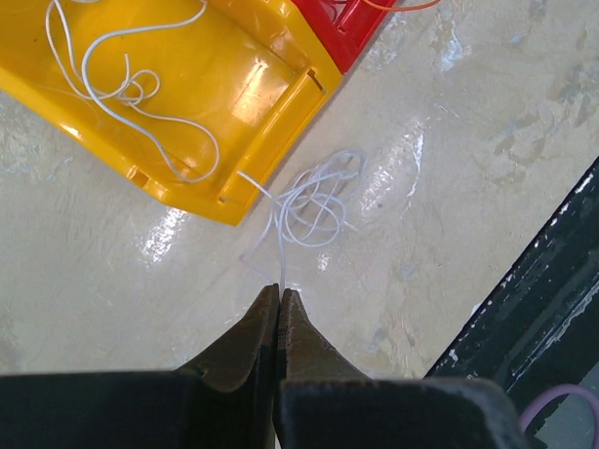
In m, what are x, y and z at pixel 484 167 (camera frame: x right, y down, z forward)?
(0.140, -0.043, 0.285)

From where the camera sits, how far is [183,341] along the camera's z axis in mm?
298

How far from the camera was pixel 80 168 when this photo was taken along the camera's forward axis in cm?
27.1

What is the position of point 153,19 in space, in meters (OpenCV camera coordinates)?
(-0.097, -0.137, 0.254)

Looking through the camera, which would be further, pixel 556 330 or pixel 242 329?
pixel 556 330

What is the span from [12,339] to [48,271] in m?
0.064

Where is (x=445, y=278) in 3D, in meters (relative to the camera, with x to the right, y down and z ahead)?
(0.116, 0.043, 0.300)

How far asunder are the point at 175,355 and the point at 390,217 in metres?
0.201

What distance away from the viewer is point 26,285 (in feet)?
0.931

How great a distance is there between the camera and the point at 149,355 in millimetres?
299

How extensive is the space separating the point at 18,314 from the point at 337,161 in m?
0.268

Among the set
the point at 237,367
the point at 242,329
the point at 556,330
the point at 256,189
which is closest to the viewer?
the point at 237,367

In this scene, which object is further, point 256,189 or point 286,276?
point 286,276

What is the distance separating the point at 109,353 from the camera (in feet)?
0.973

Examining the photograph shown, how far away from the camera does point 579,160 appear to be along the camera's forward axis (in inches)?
11.32

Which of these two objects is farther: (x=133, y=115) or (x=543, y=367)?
(x=543, y=367)

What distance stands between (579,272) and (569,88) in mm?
143

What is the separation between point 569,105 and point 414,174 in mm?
126

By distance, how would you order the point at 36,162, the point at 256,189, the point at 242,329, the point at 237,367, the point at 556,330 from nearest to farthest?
the point at 237,367, the point at 242,329, the point at 256,189, the point at 36,162, the point at 556,330

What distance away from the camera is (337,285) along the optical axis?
29.6 cm

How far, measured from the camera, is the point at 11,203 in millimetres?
272

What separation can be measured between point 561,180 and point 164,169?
28.9 cm

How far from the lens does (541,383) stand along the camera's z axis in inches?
12.27
